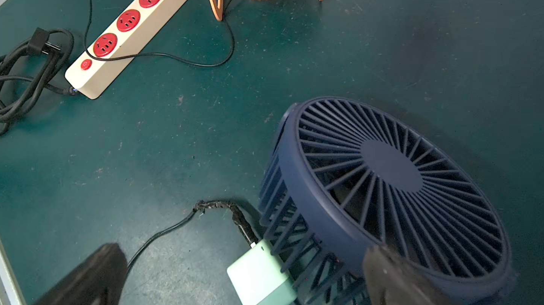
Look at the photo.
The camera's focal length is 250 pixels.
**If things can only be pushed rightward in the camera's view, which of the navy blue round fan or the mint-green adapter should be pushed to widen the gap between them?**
the navy blue round fan

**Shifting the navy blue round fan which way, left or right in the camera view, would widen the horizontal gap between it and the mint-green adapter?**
right

